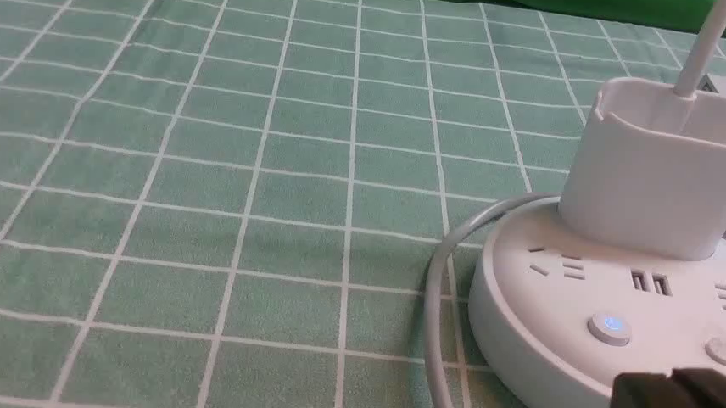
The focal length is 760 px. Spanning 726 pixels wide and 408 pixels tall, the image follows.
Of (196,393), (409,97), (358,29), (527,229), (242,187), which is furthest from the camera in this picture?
(358,29)

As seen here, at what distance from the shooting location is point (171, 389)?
280 millimetres

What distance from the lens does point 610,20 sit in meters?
0.632

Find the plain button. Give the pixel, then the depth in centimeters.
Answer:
(723, 349), 28.0 centimeters

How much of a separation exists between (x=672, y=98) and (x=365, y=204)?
0.153 metres

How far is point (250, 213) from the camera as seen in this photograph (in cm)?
37.2

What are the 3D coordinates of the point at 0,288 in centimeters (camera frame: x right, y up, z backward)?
(-14.6, -3.4, -31.2)

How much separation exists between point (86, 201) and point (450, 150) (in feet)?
0.655

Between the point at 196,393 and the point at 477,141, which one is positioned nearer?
the point at 196,393

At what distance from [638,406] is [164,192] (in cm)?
30.8

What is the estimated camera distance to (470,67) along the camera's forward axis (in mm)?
536

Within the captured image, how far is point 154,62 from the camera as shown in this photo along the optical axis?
19.22 inches

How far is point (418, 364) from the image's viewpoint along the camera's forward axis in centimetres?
30.4

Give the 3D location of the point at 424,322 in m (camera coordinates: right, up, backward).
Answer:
(0.026, -0.050, -0.318)

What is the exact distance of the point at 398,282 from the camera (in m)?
0.343

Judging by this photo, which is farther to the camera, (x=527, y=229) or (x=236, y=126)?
(x=236, y=126)

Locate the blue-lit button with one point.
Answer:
(609, 326)

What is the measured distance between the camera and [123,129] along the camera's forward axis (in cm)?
42.1

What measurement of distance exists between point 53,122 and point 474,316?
253mm
